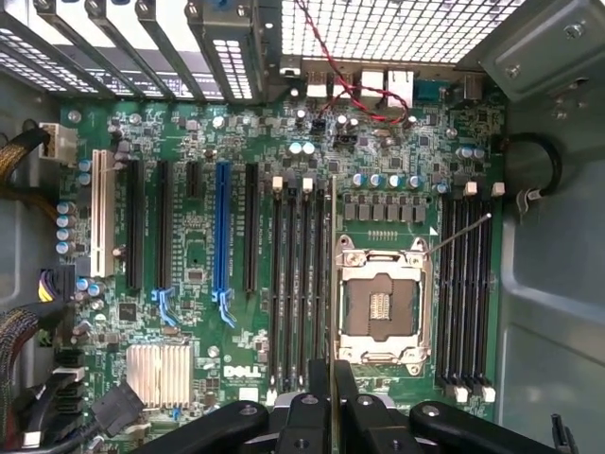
Input: Range to pixel [563, 181]? Use m. No need to be exact. Leave out the unit.
Output: 0.22
Input: Camera-wise, pixel [578, 196] or pixel [94, 159], which is closer?
Output: pixel [578, 196]
Input: depth from camera for pixel [445, 33]
Use m. No need to be exact. Leave out the unit.
Output: 0.20
